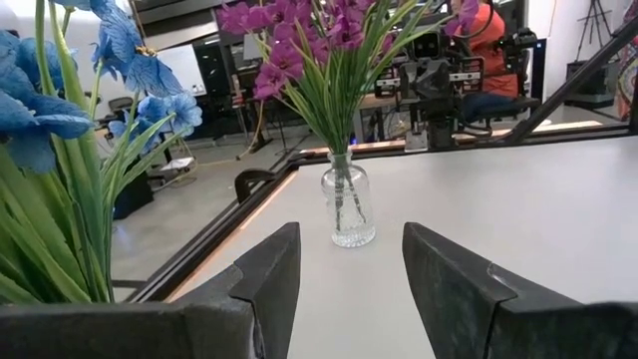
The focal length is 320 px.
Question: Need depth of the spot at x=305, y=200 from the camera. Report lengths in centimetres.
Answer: Its depth is about 62.7 cm.

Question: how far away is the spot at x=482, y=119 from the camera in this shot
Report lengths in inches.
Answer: Roughly 90.2 in from the viewpoint.

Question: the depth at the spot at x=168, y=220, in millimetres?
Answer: The depth is 2980 mm.

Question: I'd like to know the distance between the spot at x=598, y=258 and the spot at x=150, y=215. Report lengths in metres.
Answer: Close to 3.484 m.

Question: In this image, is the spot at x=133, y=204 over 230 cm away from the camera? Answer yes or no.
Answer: Yes.

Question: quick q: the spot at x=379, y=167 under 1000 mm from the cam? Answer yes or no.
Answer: Yes.

